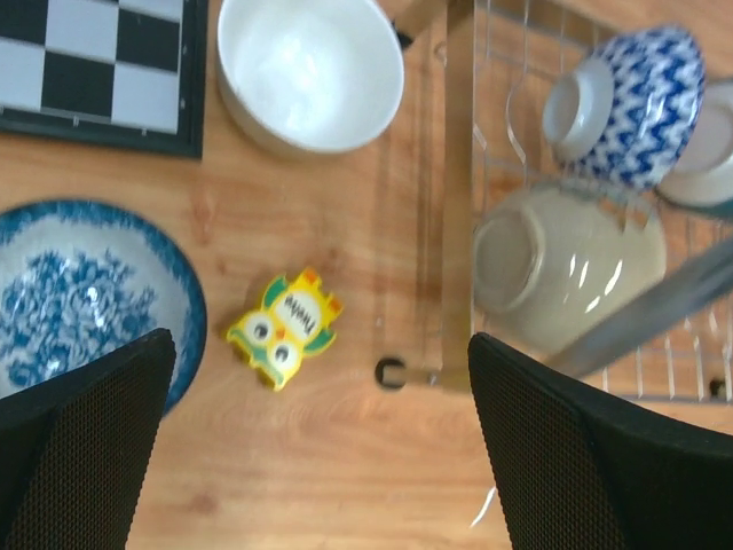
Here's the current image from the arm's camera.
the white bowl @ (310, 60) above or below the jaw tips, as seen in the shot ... Above.
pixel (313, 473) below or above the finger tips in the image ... Below.
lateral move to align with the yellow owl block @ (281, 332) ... 1.0in left.
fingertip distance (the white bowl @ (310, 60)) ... 9.9in.
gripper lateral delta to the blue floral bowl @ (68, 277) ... 5.4in left.
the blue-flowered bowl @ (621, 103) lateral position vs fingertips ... 7.2in right.
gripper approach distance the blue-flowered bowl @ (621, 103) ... 7.9in.
